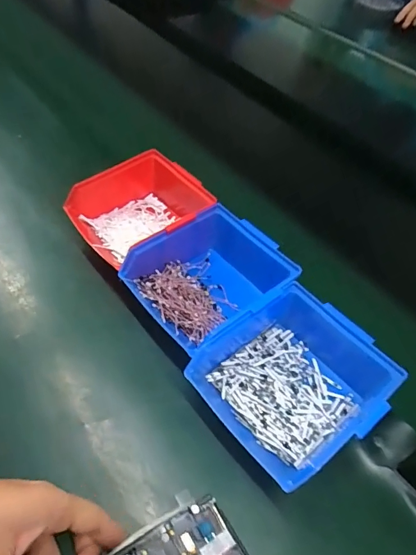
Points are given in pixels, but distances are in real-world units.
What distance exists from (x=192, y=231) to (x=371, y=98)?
96.1cm

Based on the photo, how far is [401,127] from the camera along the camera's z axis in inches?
47.89

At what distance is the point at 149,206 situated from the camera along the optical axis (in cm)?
51.5

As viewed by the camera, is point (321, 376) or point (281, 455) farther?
point (321, 376)

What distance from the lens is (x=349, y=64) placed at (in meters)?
1.092

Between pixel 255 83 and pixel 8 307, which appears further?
pixel 255 83

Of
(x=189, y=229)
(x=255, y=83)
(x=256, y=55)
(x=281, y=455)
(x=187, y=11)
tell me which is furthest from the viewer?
(x=256, y=55)

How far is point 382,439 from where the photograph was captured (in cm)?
36.7

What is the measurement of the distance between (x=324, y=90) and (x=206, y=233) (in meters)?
0.907

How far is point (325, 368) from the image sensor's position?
0.405 metres

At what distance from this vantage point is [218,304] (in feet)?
1.415

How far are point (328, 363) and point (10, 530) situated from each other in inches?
12.13

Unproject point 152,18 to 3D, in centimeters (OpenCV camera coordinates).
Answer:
(-14.9, -65.3, 103.5)

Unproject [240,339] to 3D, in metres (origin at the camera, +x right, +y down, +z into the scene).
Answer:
(0.028, 0.062, 0.395)

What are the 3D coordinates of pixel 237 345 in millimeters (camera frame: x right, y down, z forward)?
(25, 68, 393)

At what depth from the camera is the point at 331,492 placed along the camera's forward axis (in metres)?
0.345

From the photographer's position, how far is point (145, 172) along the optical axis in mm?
489

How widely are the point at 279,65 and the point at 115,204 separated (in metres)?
1.274

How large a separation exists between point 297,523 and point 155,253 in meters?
0.271

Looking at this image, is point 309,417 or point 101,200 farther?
point 101,200

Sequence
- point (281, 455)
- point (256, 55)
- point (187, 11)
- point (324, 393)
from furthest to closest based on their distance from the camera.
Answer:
point (256, 55) > point (187, 11) > point (324, 393) > point (281, 455)

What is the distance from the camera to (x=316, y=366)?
403mm

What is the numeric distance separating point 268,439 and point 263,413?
2.4 cm
